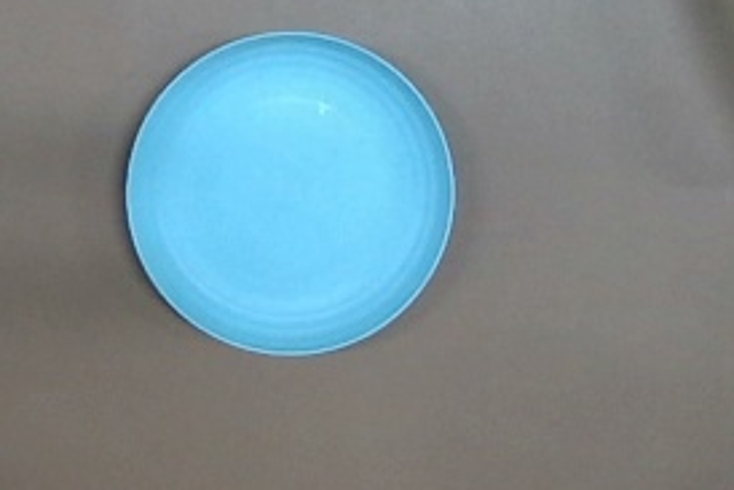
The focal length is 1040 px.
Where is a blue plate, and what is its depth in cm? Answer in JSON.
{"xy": [290, 191], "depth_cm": 64.9}
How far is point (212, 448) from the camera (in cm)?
67.8
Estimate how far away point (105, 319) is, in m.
0.67
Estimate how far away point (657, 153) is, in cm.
65.4
